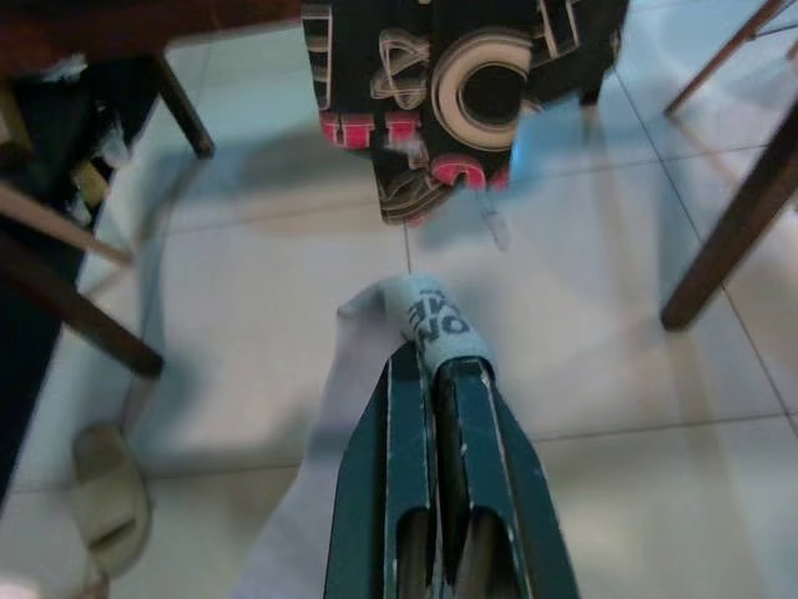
1. Which is nearer in depth, the cloth or the sandal?
A: the sandal B: the cloth
B
2. Determine the physical width of the sandal.
A: 7.0 cm B: 11.8 cm
B
3. What length does the sandal have?
A: 25.6 cm B: 51.7 cm C: 12.7 cm D: 104.3 cm
A
